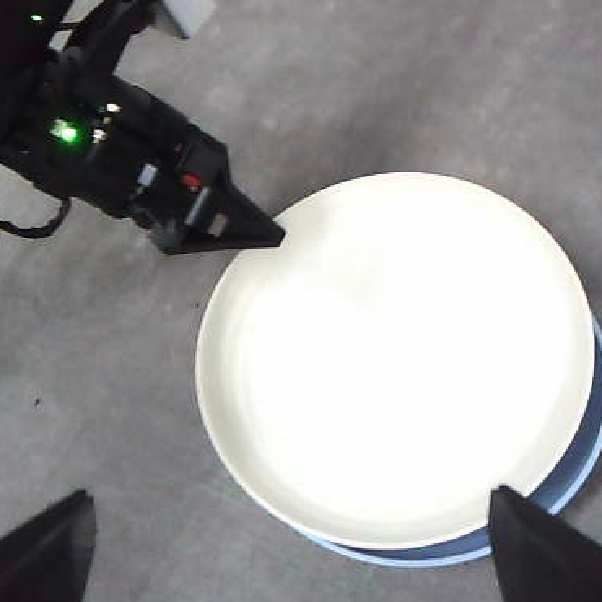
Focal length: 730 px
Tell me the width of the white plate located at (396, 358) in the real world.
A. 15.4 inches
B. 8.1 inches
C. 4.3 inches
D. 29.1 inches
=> B
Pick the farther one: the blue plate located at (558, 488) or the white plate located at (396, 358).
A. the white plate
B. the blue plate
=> A
